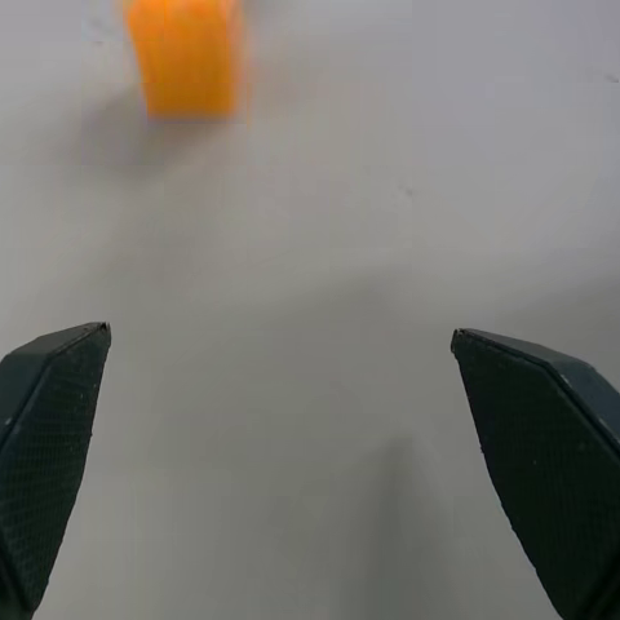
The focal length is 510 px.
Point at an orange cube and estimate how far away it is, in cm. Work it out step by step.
Location: (187, 39)
Edges: (137, 58), (240, 58)
Size in pixels = 240 - 137 = 103 px
True size ≈ 3.3 cm
Distance = focal length * true size / size in pixels = 510 * 3.3 / 103 = 16.3 cm
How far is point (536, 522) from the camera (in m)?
0.072
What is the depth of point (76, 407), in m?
0.082
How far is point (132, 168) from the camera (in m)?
0.172
